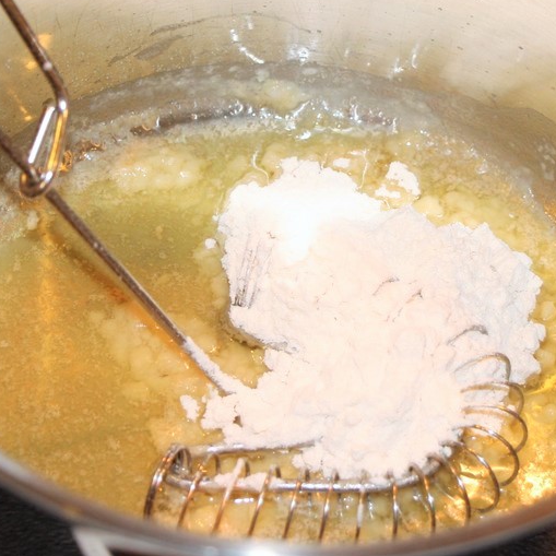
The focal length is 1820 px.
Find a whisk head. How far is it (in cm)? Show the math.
Position in the image: (345, 499)
Endpoints: (144, 512), (519, 457)
Size in pixels = √((519 − 144)² + (512 − 457)²) = 379 px
Actual size ≈ 8.4 cm
Distance from the camera = focal length × actual size ÷ size in pixels = 1820 × 8.4 ÷ 379 = 40.3 cm
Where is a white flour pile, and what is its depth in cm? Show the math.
Position in the image: (364, 319)
Endpoints: (225, 264), (524, 380)
Size in pixels = √((524 − 225)² + (380 − 264)²) = 321 px
Actual size ≈ 7.5 cm
Distance from the camera = focal length × actual size ÷ size in pixels = 1820 × 7.5 ÷ 321 = 42.5 cm
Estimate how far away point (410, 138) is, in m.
0.482
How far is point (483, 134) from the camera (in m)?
0.475
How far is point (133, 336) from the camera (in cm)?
43.1
